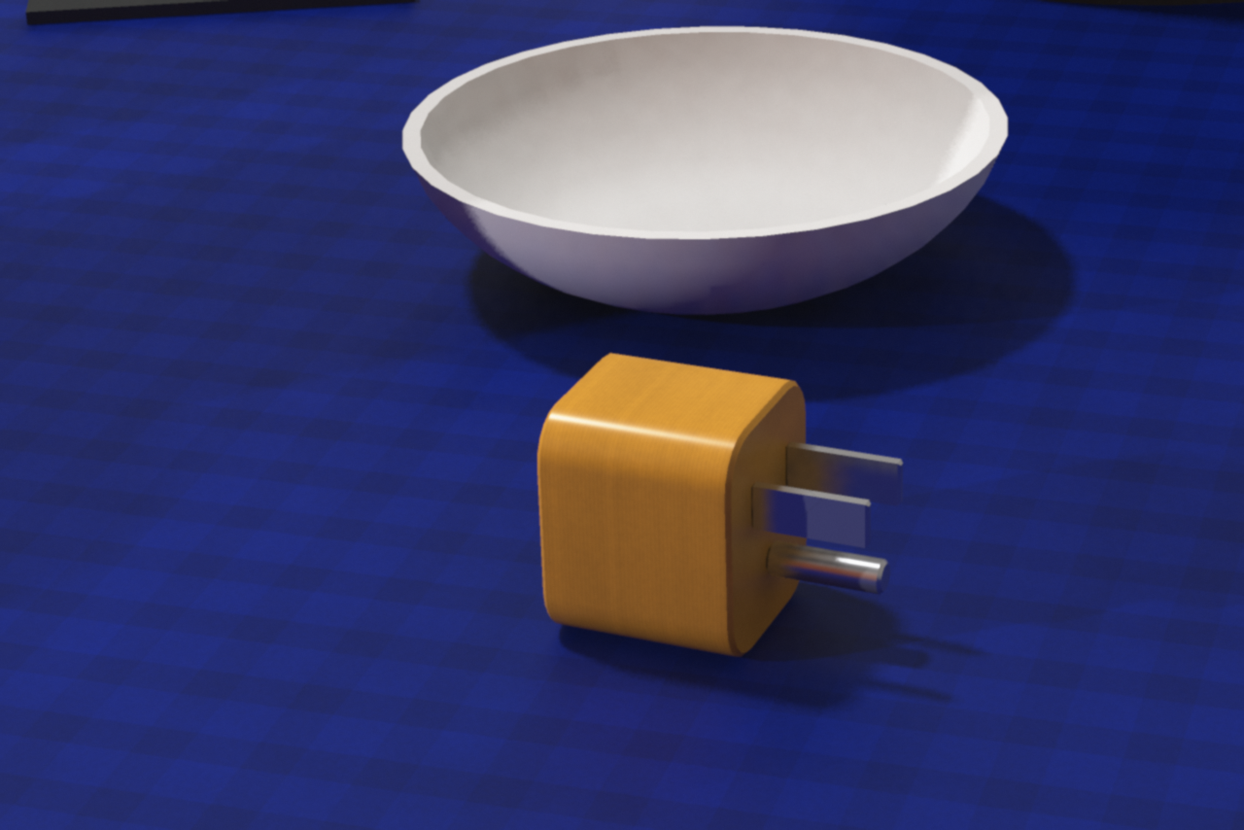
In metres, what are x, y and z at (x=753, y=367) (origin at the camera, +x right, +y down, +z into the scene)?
(0.021, -0.008, 0.517)

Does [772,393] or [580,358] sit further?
[580,358]

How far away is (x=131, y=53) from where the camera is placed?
0.666 meters

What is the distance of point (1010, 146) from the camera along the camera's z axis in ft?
1.976

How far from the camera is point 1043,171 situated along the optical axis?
590 mm

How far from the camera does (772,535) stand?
43.5 cm

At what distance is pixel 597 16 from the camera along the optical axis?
679 millimetres

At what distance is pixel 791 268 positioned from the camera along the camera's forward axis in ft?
1.670

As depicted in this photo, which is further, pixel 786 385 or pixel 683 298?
pixel 683 298

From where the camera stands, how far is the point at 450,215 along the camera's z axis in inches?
20.76

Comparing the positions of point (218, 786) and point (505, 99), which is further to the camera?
point (505, 99)

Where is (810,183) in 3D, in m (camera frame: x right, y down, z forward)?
(0.033, -0.041, 0.575)

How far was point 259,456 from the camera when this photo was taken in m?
0.493

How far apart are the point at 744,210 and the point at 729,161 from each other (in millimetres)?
19

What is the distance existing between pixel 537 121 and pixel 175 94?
98mm

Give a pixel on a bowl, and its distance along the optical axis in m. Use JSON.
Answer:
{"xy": [706, 162], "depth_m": 0.584}

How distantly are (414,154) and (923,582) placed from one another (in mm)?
134

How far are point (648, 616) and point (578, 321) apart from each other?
0.375 ft
